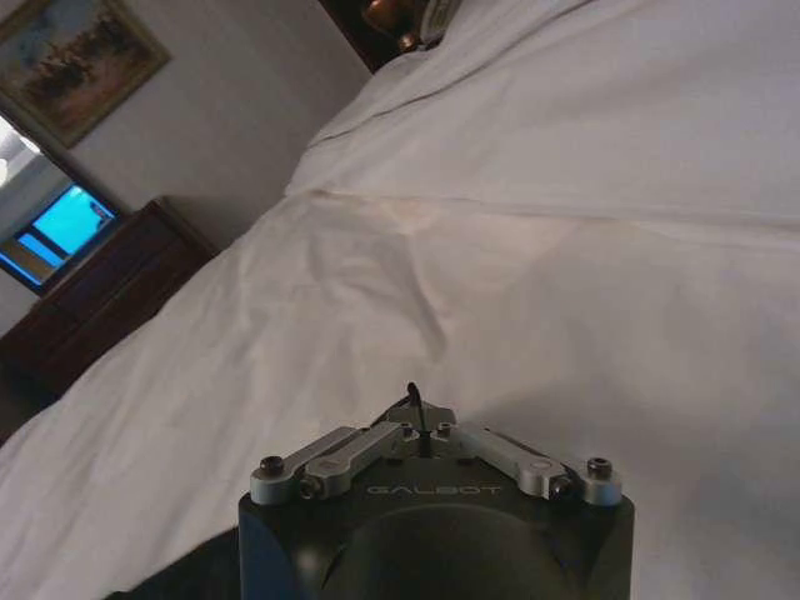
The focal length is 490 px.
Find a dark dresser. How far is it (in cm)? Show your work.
Position in the image: (148, 256)
Opposite edges: (24, 375), (185, 223)
Size in pixels = √((185 − 24)² + (375 − 223)²) = 221 px
Actual size ≈ 117.3 cm
Distance from the camera = focal length × actual size ÷ size in pixels = 490 × 117.3 ÷ 221 = 260.1 cm
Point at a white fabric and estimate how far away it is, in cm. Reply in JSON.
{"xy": [415, 259], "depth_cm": 53.3}
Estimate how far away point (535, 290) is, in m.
0.32
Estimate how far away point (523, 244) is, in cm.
38.6
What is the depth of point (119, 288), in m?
2.63
